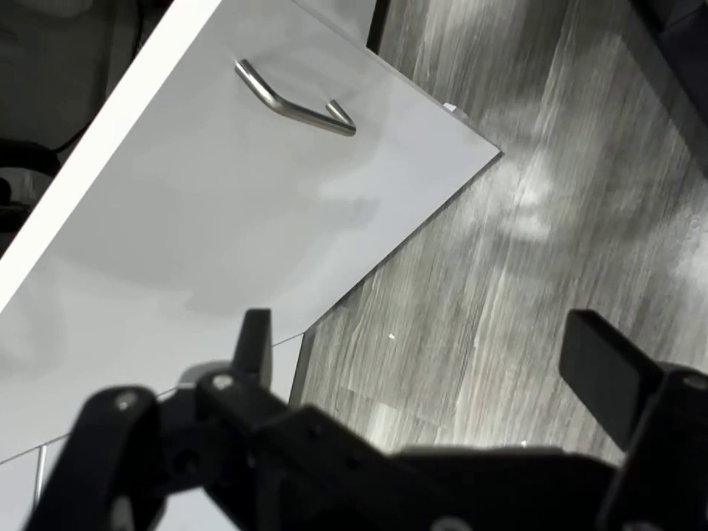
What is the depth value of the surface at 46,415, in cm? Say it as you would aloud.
Forty-five centimetres
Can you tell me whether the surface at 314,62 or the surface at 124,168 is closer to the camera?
The surface at 124,168
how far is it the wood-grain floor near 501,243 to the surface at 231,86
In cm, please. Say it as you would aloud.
Seventy-nine centimetres
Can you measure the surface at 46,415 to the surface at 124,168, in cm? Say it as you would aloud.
Thirty centimetres
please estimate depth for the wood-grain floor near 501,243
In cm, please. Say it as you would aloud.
Ninety-eight centimetres
